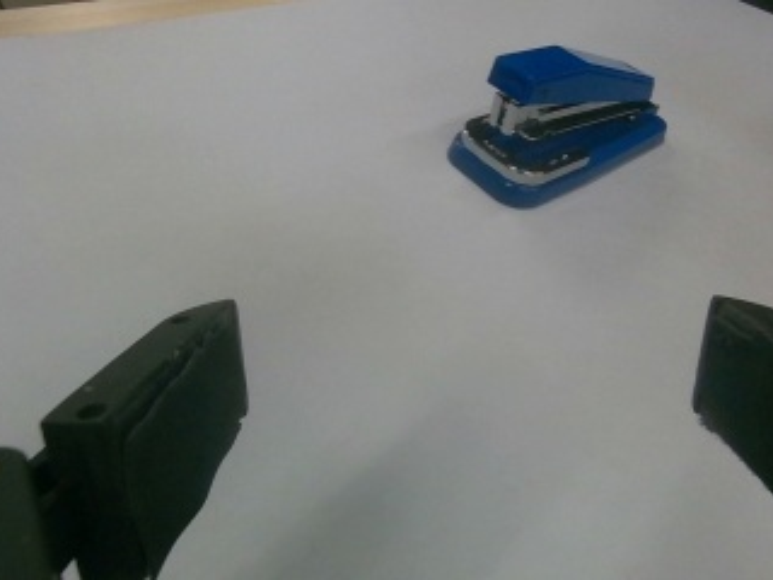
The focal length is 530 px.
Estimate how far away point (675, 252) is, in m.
0.24
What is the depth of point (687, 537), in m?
0.15
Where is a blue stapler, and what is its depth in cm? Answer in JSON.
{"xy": [573, 122], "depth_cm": 25.6}
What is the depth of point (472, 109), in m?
0.30
